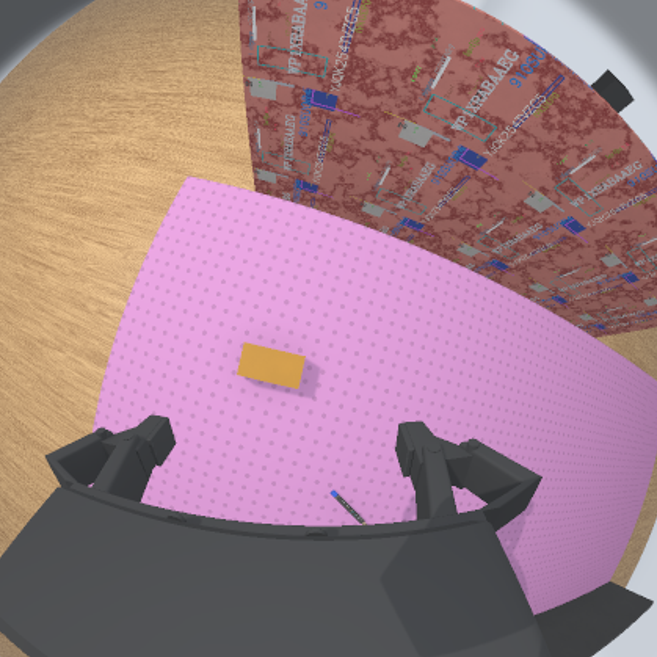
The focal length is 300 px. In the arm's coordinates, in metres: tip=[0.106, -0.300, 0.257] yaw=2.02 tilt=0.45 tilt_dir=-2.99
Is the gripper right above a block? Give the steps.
Block: pixel (270, 366)
Where the gripper would land: (283, 389)
Offset right in the picture ≈ -0.016 m
Offset up in the picture ≈ 0.033 m
Picture right, in the arm's axes = (cos(yaw), sin(yaw)) = (cos(2.02), sin(2.02)) = (-0.434, 0.901)
Picture up, in the arm's axes = (-sin(yaw), cos(yaw)) = (-0.901, -0.434)
Move = offset right * picture right + offset up * picture up = -0.016 * (-0.434, 0.901) + 0.033 * (-0.901, -0.434) = (-0.023, -0.029) m
Goal = tip + move = (0.106, -0.300) + (-0.023, -0.029) = (0.083, -0.329) m
Distance to move = sqrt((-0.023)^2 + (-0.029)^2) = 0.037 m
Lined up (within 0.02 m)? 0.037 >= 0.02, so no
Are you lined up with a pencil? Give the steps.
Pencil: pixel (348, 508)
Where the gripper would land: (283, 389)
Offset right in the picture ≈ 0.092 m
Offset up in the picture ≈ -0.183 m
Picture right, in the arm's axes = (cos(yaw), sin(yaw)) = (cos(2.02), sin(2.02)) = (-0.434, 0.901)
Picture up, in the arm's axes = (-sin(yaw), cos(yaw)) = (-0.901, -0.434)
Move = offset right * picture right + offset up * picture up = 0.092 * (-0.434, 0.901) + (-0.183) * (-0.901, -0.434) = (0.125, 0.162) m
Goal = tip + move = (0.106, -0.300) + (0.125, 0.162) = (0.231, -0.138) m
Distance to move = sqrt(0.125^2 + 0.162^2) = 0.205 m
Lined up (within 0.02 m)? 0.205 >= 0.02, so no
